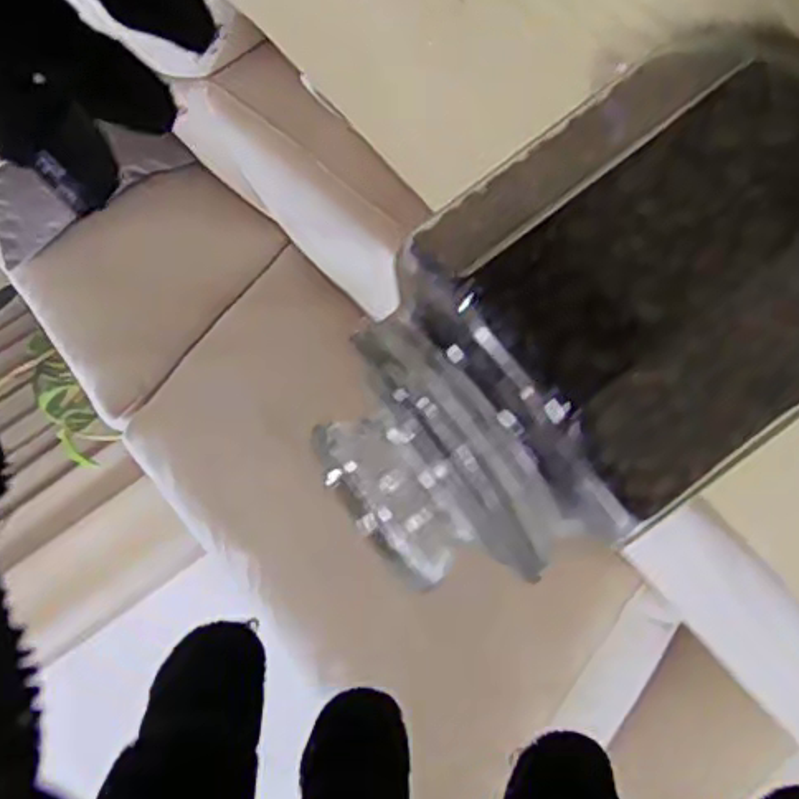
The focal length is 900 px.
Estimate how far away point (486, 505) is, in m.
0.259
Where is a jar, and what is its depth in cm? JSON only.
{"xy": [684, 266], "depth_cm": 22.9}
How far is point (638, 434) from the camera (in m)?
0.233
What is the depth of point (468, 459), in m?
0.252
